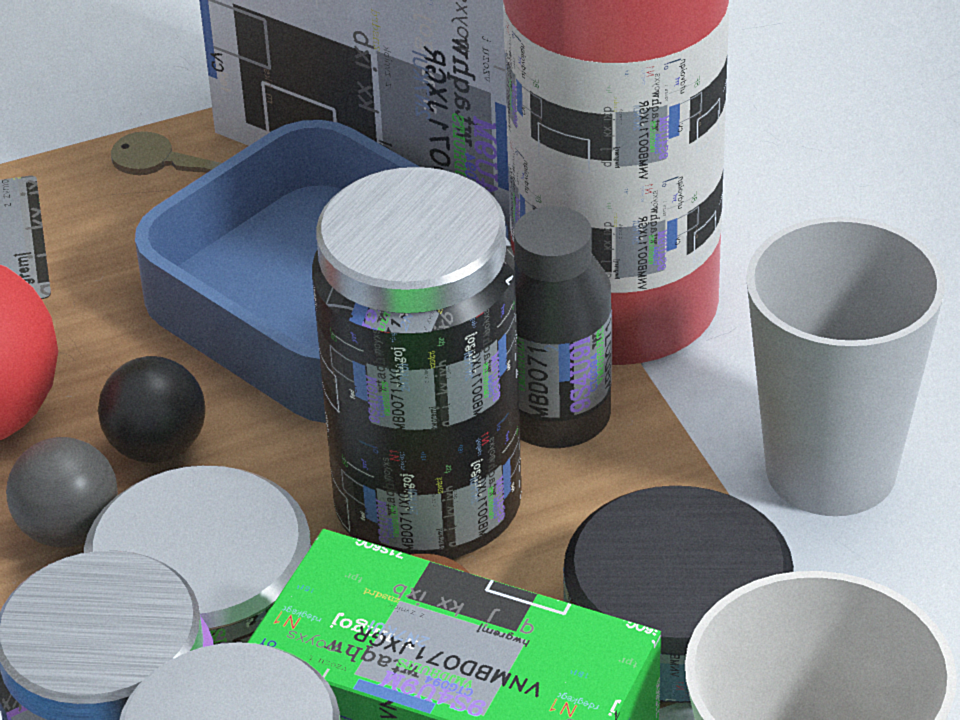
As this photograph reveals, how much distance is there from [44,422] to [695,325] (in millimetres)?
272

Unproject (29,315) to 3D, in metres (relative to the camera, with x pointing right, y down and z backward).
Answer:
(-0.178, -0.018, -1.100)

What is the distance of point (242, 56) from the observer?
1.235 meters

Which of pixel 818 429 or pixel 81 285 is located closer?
pixel 818 429

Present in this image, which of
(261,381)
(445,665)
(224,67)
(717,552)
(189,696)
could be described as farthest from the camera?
(224,67)

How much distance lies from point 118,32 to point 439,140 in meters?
0.226

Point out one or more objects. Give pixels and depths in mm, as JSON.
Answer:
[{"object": "ball", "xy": [59, 490], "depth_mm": 1058}, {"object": "key", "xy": [153, 155], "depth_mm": 1263}]

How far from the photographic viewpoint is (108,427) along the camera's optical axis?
1.100 meters

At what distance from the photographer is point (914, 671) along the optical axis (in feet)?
3.108

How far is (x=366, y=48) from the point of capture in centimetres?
118.6

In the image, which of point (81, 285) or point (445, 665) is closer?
point (445, 665)

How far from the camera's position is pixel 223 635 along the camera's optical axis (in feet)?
3.335

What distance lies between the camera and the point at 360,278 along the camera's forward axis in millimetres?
982

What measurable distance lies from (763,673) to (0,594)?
301 mm

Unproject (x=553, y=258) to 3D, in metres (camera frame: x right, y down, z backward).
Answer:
(0.028, -0.039, -1.062)

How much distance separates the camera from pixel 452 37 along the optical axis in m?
1.152

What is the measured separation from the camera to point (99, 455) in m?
1.075

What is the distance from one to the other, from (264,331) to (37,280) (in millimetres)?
135
